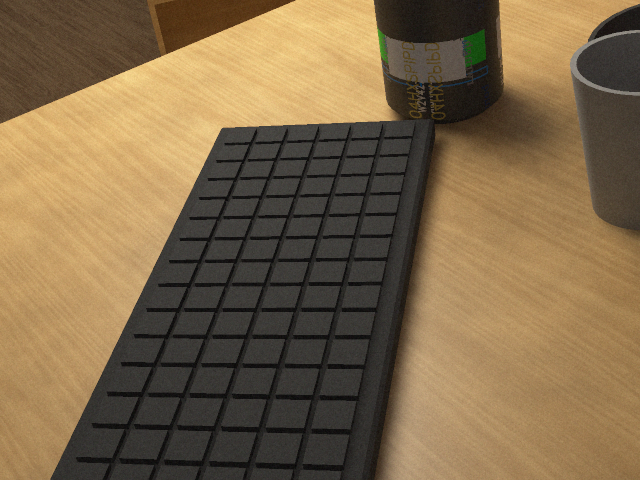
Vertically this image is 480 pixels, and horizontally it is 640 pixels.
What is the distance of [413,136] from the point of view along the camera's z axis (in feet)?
2.021

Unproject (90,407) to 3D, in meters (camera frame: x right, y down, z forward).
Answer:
(-0.099, 0.072, 0.469)

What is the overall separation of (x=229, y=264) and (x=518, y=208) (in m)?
0.155

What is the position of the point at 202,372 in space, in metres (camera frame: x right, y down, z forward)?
(-0.051, 0.058, 0.472)

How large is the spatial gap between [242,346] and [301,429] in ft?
0.204

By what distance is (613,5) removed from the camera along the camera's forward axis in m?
0.750

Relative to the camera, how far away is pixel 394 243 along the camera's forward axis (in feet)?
1.754

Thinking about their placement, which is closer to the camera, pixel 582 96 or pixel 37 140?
pixel 582 96

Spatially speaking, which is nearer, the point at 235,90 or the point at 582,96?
the point at 582,96

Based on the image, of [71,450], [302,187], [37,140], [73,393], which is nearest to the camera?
[71,450]

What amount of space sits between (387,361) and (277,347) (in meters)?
0.049

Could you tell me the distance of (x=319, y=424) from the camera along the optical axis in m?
0.436

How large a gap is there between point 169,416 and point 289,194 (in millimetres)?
167

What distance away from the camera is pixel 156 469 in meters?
0.433

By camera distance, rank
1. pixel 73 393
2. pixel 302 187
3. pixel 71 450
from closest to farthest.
pixel 71 450, pixel 73 393, pixel 302 187

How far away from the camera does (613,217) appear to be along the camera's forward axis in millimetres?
540

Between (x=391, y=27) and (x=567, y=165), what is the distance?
12.8cm

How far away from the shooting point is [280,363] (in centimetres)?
47.4

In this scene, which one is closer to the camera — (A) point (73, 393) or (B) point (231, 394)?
(B) point (231, 394)

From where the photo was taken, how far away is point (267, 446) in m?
0.430

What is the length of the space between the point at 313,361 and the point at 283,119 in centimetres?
25.4

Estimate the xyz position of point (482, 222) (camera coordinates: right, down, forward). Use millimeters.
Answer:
(84, -9, 562)

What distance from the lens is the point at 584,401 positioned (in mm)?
448
